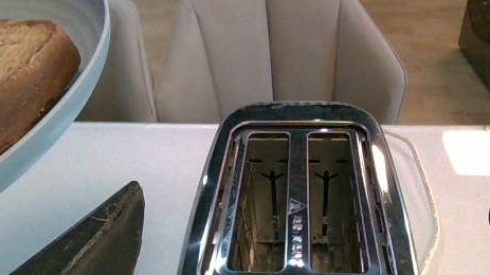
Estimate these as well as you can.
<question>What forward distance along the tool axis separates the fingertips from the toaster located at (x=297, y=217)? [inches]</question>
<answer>around 5.6 inches</answer>
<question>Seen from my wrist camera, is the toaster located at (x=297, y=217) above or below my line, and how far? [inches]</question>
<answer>down by 5.9 inches</answer>
